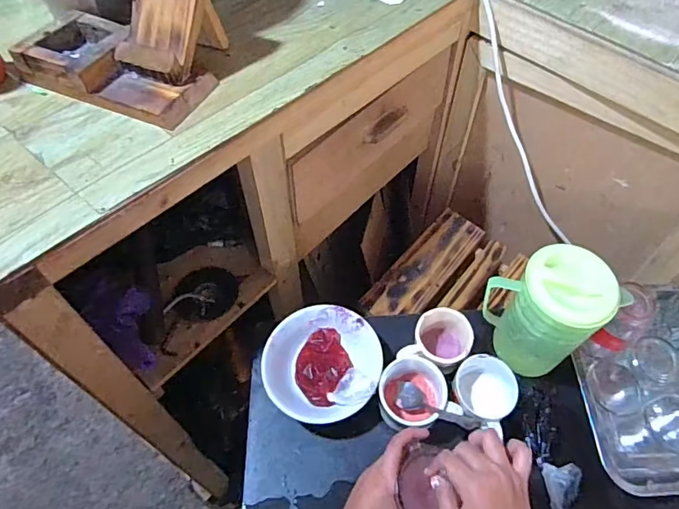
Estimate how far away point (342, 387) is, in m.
0.631
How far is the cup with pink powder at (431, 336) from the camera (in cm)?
67.4
